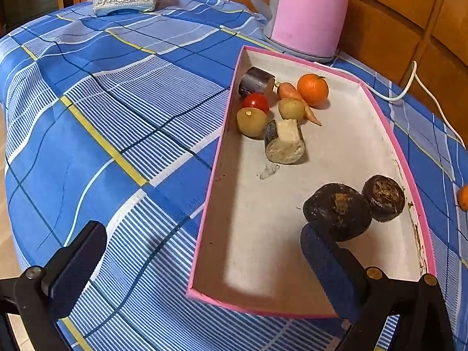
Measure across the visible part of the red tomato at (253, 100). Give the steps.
Actual size ≈ 2.3 cm
Edge pixels: (244, 98), (268, 104)
Size in pixels = √((268 - 244)² + (104 - 98)²) = 25 px
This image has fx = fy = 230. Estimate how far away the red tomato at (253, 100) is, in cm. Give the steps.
Depth = focal length · actual size / size in pixels = 230 · 2.3 / 25 = 21.2 cm
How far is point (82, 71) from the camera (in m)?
0.268
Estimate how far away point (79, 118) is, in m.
0.206
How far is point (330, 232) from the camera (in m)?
0.126
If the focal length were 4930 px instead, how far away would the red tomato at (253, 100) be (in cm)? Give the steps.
Depth = focal length · actual size / size in pixels = 4930 · 2.3 / 25 = 453.6 cm
